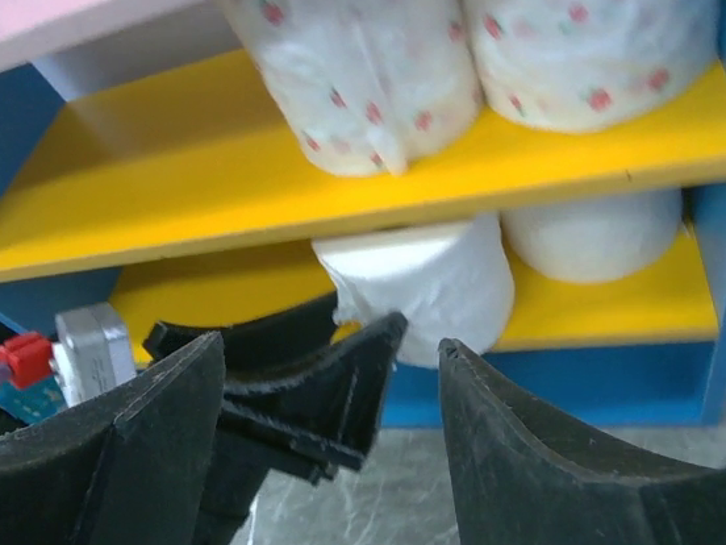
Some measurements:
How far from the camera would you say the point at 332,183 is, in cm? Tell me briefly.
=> The distance between the lens and the point at 332,183 is 30.5 cm.
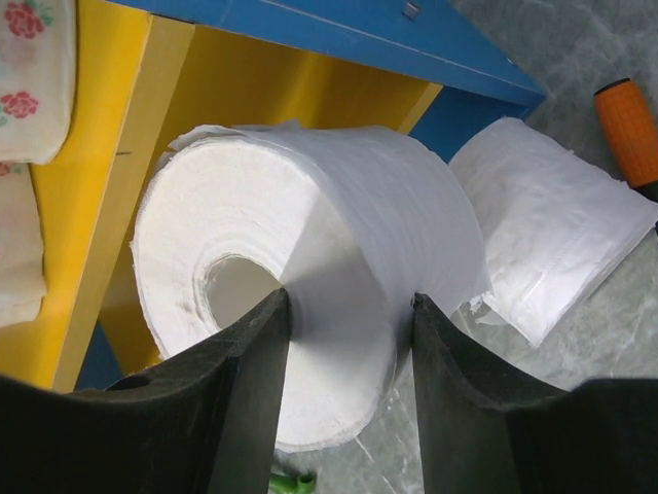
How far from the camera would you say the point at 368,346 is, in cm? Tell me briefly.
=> The distance between the lens and the point at 368,346 is 13.3 cm.
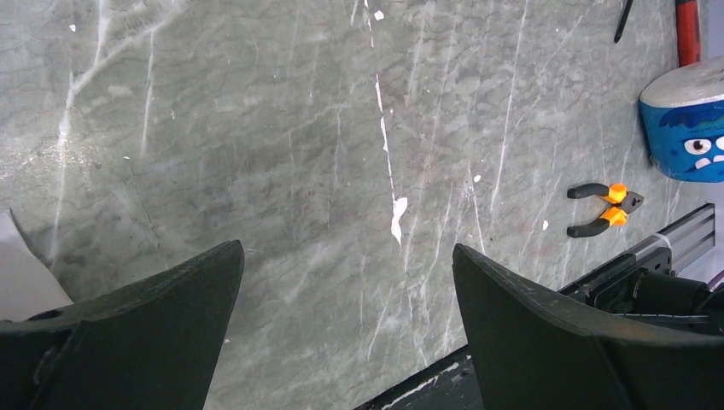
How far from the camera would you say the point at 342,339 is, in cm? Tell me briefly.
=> The distance between the lens and the point at 342,339 is 24.2 cm.
